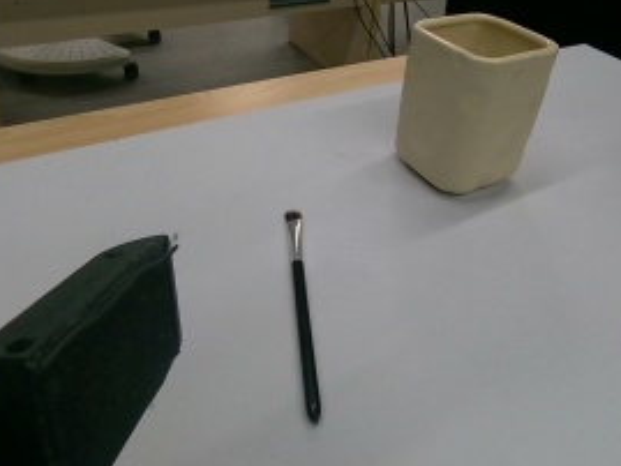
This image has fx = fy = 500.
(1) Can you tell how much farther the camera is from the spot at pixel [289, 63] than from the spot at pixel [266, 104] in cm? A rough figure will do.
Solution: 155
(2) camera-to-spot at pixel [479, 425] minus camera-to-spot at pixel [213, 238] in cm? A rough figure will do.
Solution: -10
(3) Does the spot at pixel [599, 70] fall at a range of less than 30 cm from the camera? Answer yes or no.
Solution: No
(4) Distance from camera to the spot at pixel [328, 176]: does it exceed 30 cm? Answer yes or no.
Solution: Yes
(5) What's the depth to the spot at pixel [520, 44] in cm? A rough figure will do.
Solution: 34
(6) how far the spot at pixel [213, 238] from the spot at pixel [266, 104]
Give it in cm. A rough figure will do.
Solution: 23
